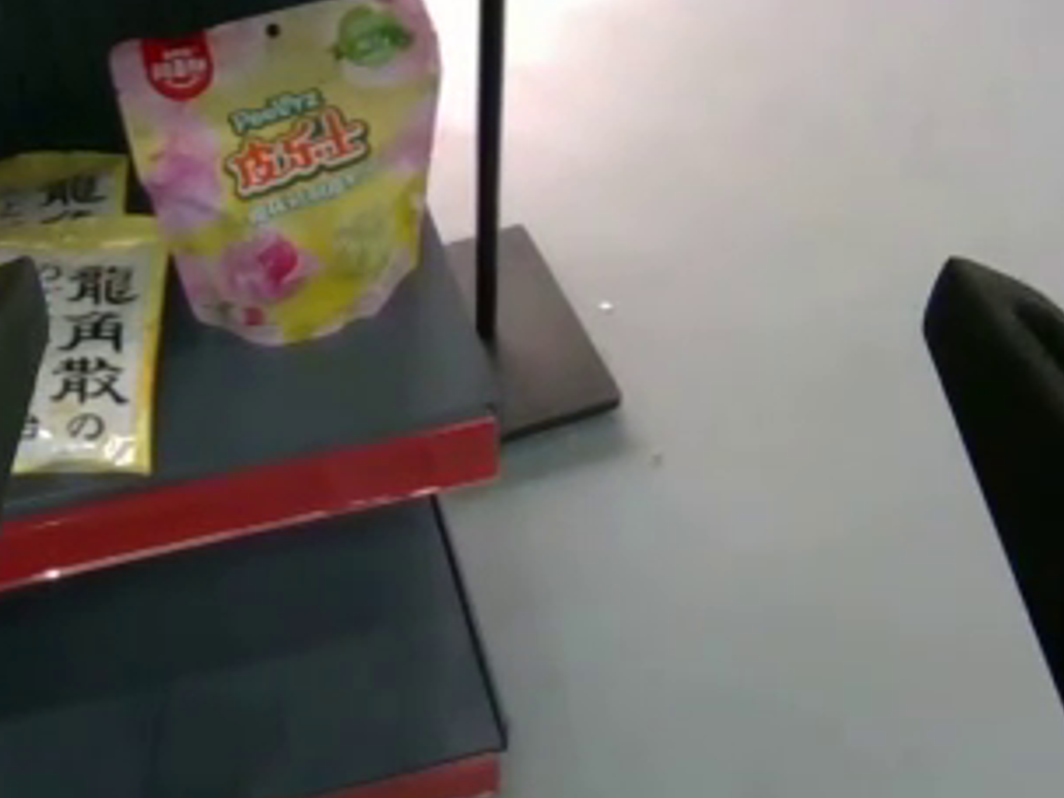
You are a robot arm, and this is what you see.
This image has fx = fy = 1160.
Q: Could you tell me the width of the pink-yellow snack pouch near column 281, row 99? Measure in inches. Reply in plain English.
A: The width across the pink-yellow snack pouch near column 281, row 99 works out to 6.3 inches.
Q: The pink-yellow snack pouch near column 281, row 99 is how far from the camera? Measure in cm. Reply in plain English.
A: Seen from the camera, the pink-yellow snack pouch near column 281, row 99 lies at a depth of 61.5 centimetres.
